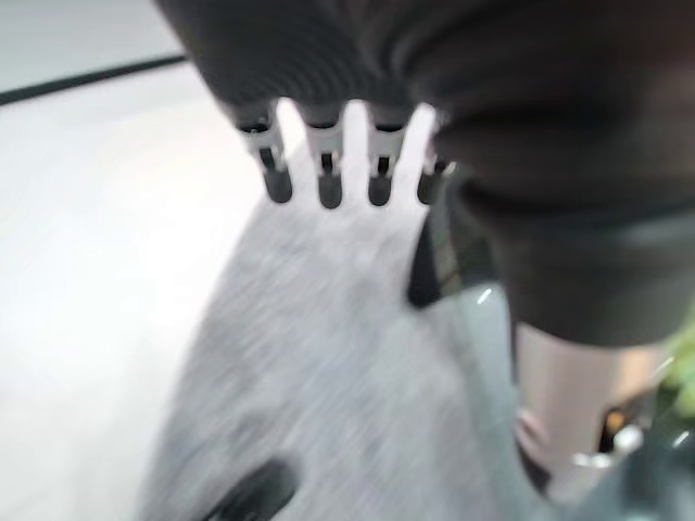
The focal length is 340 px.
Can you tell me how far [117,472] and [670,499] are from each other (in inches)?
26.11

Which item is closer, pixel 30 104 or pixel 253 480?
pixel 253 480

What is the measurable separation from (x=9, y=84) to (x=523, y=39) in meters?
1.289

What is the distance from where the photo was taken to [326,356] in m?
0.648

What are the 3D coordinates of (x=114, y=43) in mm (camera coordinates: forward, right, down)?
(912, -649, -639)

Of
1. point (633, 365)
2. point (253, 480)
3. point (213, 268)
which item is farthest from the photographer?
point (213, 268)

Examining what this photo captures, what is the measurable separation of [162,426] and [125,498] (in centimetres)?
10.4

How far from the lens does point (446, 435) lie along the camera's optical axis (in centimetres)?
61.6

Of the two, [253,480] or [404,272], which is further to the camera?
[404,272]

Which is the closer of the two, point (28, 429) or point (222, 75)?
point (222, 75)

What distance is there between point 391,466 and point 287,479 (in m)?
0.174

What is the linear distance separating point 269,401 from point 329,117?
57.8cm

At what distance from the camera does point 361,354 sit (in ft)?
2.171

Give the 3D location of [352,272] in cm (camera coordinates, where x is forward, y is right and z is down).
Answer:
(74.9, -0.5, -1.5)

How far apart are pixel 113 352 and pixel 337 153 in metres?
0.630

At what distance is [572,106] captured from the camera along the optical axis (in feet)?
0.117

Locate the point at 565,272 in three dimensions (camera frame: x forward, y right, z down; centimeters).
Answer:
(4.8, 2.9, -0.1)

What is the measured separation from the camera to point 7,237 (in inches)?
25.98

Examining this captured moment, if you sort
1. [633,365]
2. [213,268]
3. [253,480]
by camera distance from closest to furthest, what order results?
1. [633,365]
2. [253,480]
3. [213,268]

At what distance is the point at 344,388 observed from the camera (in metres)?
0.625

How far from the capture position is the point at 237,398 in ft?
1.923

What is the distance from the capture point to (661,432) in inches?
11.25

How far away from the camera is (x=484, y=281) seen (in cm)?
36.3
